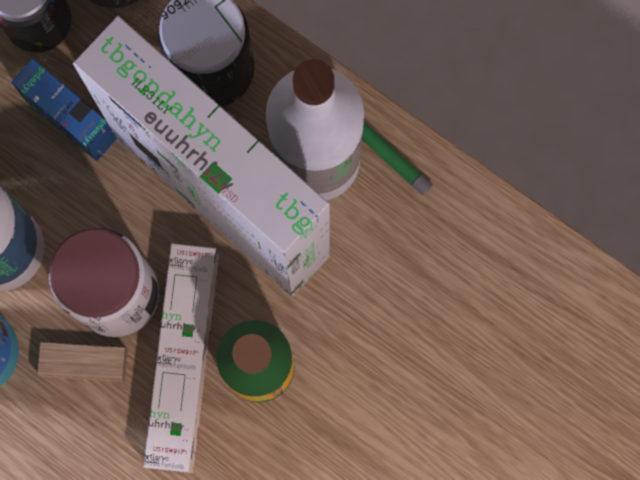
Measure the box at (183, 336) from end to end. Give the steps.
Real span ≈ 18.8 cm
Edges: (168, 469), (195, 246)
Span in the image = sqrt((195 - 168)^2 + (469 - 246)^2) = 225 px
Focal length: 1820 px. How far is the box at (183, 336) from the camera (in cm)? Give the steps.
Distance = focal length * real span / span in the image = 1820 * 18.8 / 225 = 152.1 cm
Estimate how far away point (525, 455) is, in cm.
155.0
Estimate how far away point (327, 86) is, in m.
1.289
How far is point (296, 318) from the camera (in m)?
1.568
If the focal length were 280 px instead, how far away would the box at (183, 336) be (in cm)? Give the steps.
Distance = focal length * real span / span in the image = 280 * 18.8 / 225 = 23.4 cm
